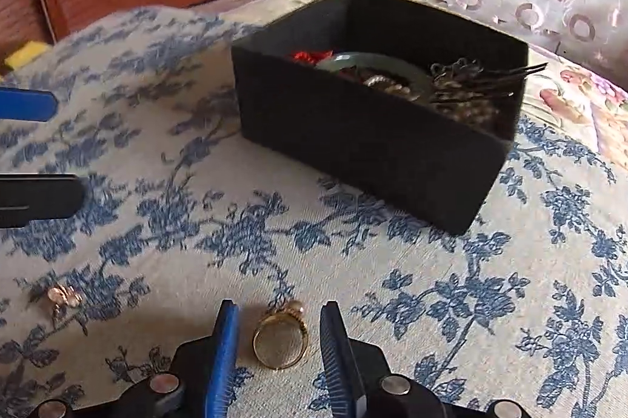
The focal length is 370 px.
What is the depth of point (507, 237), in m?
0.15
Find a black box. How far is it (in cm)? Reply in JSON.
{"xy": [434, 166], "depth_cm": 13.8}
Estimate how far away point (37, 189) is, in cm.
11.3
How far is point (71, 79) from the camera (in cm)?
26.5
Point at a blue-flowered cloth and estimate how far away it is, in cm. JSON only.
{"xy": [582, 300], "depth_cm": 13.0}
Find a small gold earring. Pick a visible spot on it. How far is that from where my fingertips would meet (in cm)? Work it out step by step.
Where the fingertips would meet: at (282, 324), depth ≈ 12.9 cm
Small gold earring: at (279, 338), depth ≈ 12.8 cm
Ahead = object depth - fingertip depth = 12.8 - 12.9 = -0.1 cm
Right of the fingertips ≈ -0.1 cm
Down from the fingertips ≈ 0.5 cm
Distance = sqrt(ahead^2 + right^2 + down^2) = sqrt((-0.1)^2 + (-0.1)^2 + 0.5^2) = 0.5 cm
